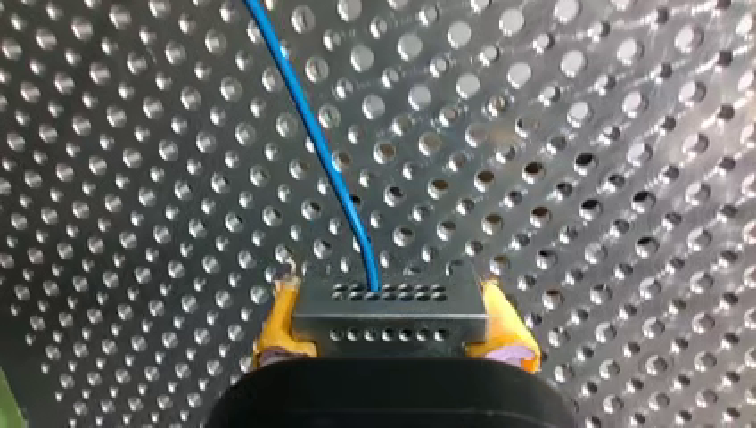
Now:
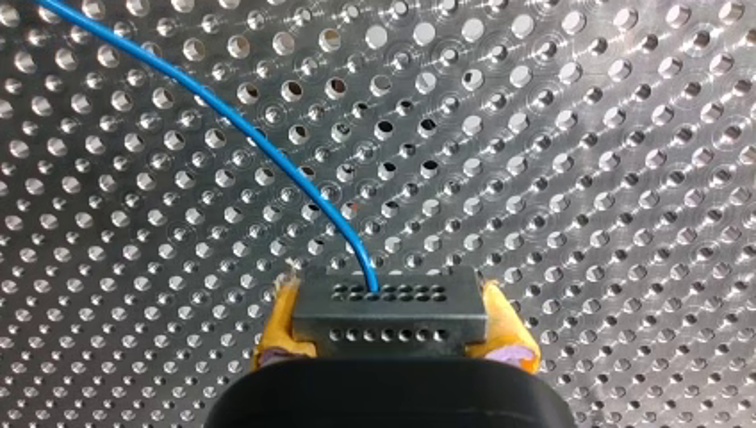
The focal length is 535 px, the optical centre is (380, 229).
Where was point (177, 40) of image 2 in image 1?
[561, 105]
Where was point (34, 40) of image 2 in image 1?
[396, 127]
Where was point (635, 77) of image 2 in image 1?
out of view
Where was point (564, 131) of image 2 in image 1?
out of view
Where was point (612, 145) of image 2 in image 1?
out of view
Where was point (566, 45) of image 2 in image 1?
out of view
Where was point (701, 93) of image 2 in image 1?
out of view
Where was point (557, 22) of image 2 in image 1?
out of view
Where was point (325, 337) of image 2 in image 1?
moved
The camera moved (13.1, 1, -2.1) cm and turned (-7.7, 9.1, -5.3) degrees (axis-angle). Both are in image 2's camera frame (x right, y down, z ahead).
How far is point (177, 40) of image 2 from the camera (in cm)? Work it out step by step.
In image 1: (561, 105)
Lens distortion: small
Without the rotation = (561, 105) rotated by (7.7, -9.1, 5.3) degrees = (489, 47)
Shift in x = 489 - 177 = 312 px
Pixels from centre = 489 - 380 = 109 px
Depth = (focal length × move right - pixels from centre × move ahead) / shift = (535 × 13.1 - 109 × (-2.1)) / 312 = (7008.5 - (-228.9)) / 312 = 7237.4 / 312 = 23.2 cm
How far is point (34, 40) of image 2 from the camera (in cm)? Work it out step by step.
In image 1: (396, 127)
Lens distortion: small
Without the rotation = (396, 127) rotated by (7.7, -9.1, 5.3) degrees = (323, 47)
Shift in x = 323 - 34 = 289 px
Pixels from centre = 323 - 380 = -57 px
Depth = (focal length × move right - pixels from centre × move ahead) / shift = (535 × 13.1 - (-57) × (-2.1)) / 289 = (7008.5 - 119.7) / 289 = 6888.8 / 289 = 23.8 cm
